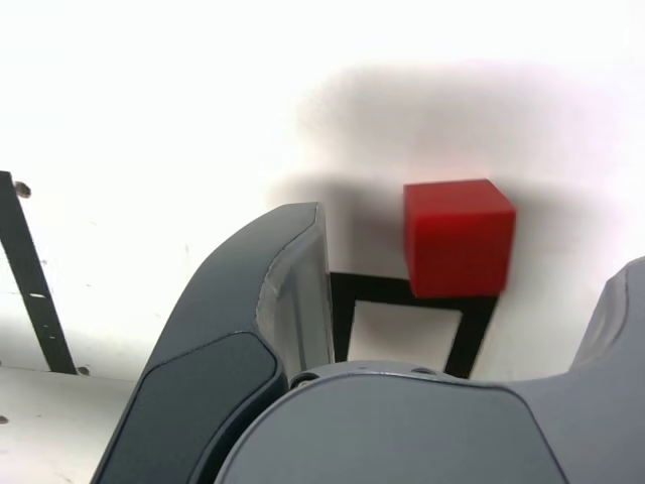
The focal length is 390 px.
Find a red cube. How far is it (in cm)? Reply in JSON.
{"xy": [460, 222], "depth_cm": 16.0}
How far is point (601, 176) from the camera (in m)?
0.18
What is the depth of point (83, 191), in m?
0.21
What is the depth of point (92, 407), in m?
0.29
